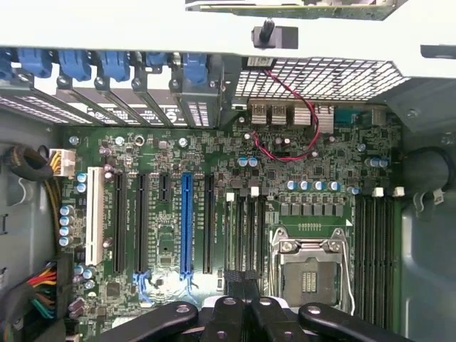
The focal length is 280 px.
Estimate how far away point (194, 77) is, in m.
0.146
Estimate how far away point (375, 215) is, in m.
0.269
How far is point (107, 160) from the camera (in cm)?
26.1
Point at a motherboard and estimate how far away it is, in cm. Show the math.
Pixel: (173, 208)
Opposite edges: (63, 234), (359, 217)
Apparent size = √((359 - 63)² + (234 - 217)²) = 296 px
Real size ≈ 27.6 cm
Depth = focal length × real size / apparent size = 280 × 27.6 / 296 = 26.1 cm
